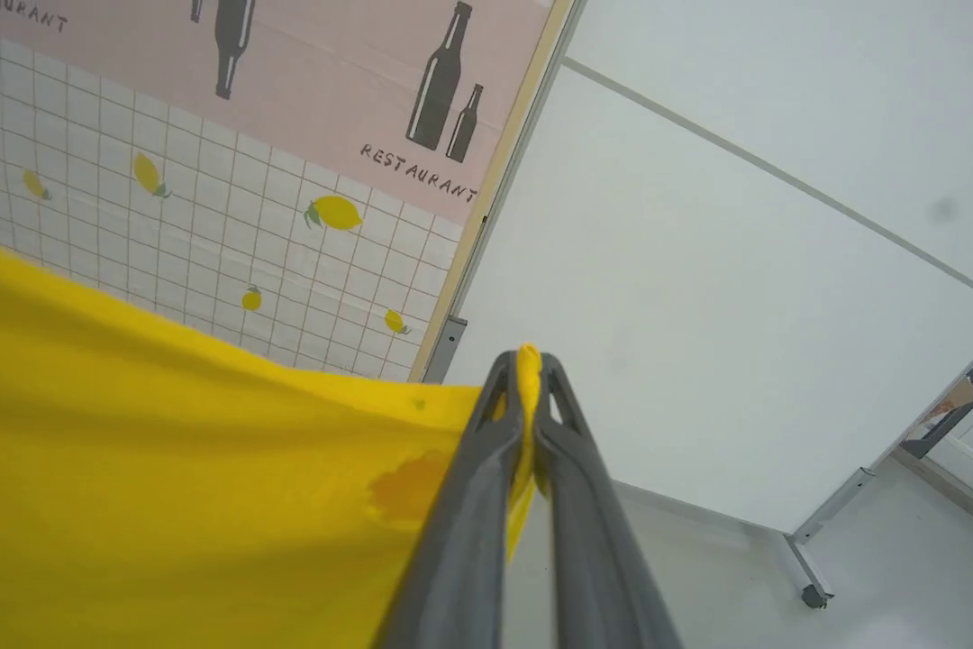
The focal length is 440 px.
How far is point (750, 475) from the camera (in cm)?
117.1
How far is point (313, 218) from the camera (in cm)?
67.4
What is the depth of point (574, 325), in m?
0.959
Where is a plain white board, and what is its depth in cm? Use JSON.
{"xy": [758, 336], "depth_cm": 98.6}
